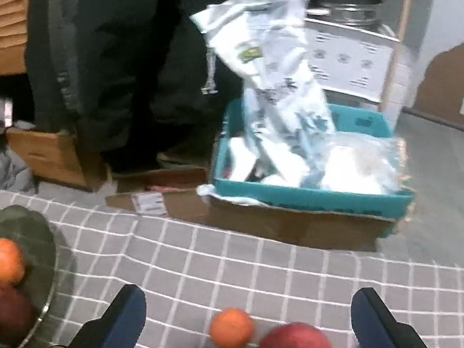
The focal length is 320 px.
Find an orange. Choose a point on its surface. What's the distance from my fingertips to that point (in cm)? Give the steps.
Where the fingertips would meet: at (249, 296), depth ≈ 12.9 cm
Orange: at (230, 330), depth ≈ 29.7 cm
Forward = object depth - fingertip depth = 29.7 - 12.9 = 16.8 cm
Right of the fingertips ≈ -1.8 cm
Down from the fingertips ≈ 8.3 cm
Total distance = √(forward² + right² + down²) = √(16.8² + (-1.8)² + 8.3²) = 18.8 cm
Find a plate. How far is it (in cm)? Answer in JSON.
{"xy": [27, 227], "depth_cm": 38.5}
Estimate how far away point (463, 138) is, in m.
1.405
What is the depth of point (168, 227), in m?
0.399
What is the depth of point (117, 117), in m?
0.578
